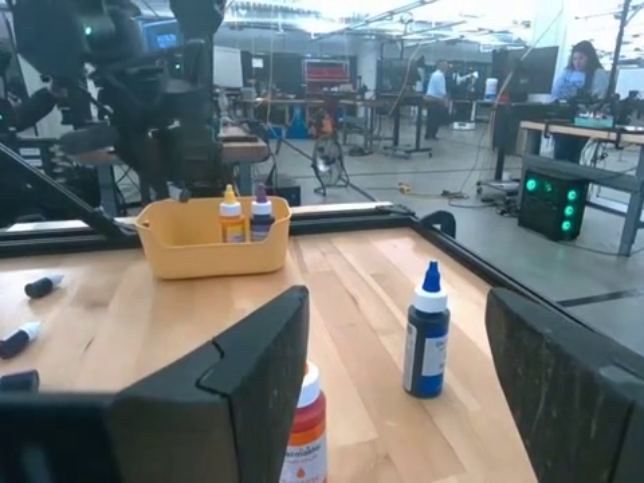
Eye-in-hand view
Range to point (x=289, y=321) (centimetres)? Relative to the camera, point (x=289, y=321) sits at a depth of 8.7 cm.
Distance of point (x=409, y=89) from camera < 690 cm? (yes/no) yes
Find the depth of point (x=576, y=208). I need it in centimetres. Point (x=576, y=208) lies at roughly 320.3 cm from the camera.
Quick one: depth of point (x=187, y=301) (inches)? From the lens, point (x=187, y=301) is about 21.5 in away.
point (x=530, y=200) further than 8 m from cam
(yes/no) no
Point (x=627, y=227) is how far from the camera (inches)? The distance between the lens and point (x=627, y=227) is 114.8 in.
